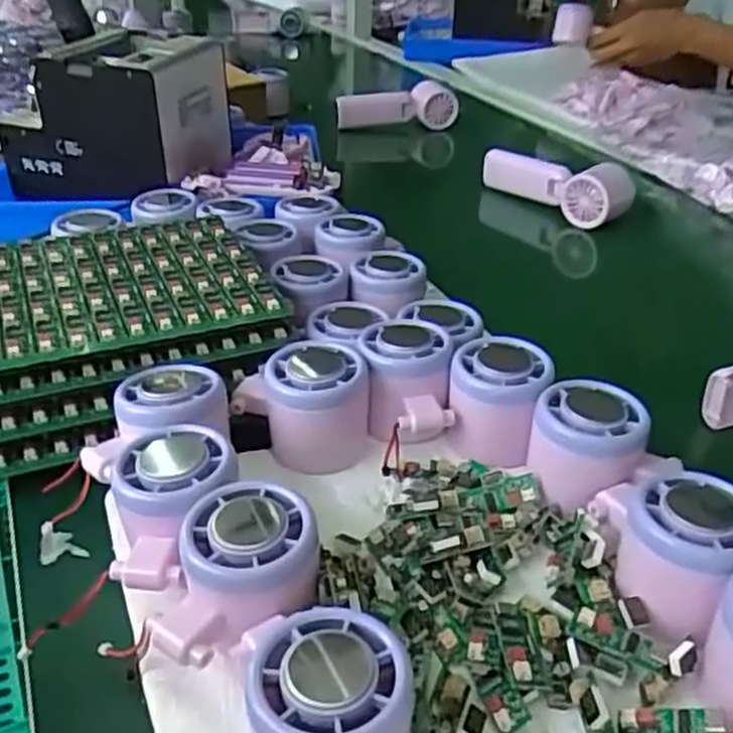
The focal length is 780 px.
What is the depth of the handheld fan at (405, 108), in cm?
106.2
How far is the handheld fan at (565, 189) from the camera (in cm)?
80.8
